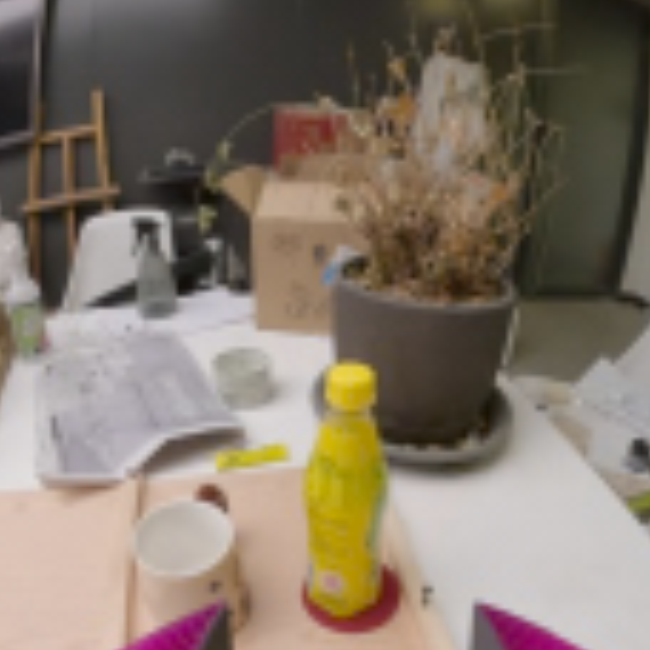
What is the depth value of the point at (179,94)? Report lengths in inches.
Looks like 86.9 inches.
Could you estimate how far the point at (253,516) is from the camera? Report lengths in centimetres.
I'd say 49.4 centimetres.
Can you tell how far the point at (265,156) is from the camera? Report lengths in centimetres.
Roughly 244.0 centimetres.
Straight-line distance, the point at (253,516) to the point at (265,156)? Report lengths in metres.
Around 2.231 metres.
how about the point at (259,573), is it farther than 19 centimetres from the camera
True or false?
true
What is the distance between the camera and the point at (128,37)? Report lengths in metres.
I'd say 2.008 metres.
